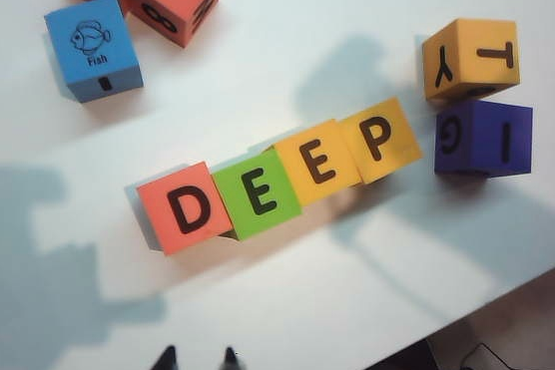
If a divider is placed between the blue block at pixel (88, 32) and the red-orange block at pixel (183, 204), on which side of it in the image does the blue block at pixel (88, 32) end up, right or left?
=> left
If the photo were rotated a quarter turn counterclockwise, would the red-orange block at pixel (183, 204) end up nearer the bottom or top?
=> bottom
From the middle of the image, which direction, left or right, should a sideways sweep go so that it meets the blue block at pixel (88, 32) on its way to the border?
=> left
